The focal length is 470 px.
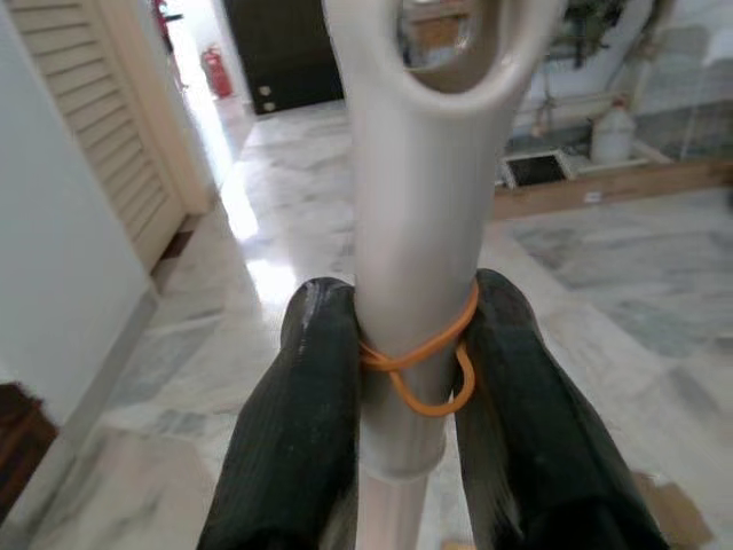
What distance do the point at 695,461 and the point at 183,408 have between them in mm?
1080

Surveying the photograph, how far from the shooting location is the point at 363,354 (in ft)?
0.25

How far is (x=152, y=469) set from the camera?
989 millimetres

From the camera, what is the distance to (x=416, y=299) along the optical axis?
72 millimetres

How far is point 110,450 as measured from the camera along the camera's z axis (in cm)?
104.5

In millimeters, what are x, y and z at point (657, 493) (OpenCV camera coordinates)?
(504, 384, 817)

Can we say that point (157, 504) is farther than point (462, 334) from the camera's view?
Yes

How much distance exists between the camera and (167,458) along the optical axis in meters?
1.00

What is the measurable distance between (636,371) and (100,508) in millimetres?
1157

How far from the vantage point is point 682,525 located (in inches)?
30.71

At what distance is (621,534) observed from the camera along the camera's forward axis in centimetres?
8.6

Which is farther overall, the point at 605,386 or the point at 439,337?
the point at 605,386

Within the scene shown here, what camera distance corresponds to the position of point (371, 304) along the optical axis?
0.07m

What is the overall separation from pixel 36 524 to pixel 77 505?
68mm

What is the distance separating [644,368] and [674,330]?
0.16 metres

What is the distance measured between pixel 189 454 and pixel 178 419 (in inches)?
4.47

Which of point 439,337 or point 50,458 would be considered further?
point 50,458

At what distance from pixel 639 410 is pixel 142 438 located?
42.37 inches

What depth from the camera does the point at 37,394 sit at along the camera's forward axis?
0.96 metres

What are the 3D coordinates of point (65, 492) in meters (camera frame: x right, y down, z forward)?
(-0.635, 0.455, 0.973)

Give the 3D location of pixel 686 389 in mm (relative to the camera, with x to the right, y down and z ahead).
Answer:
(661, 241, 973)
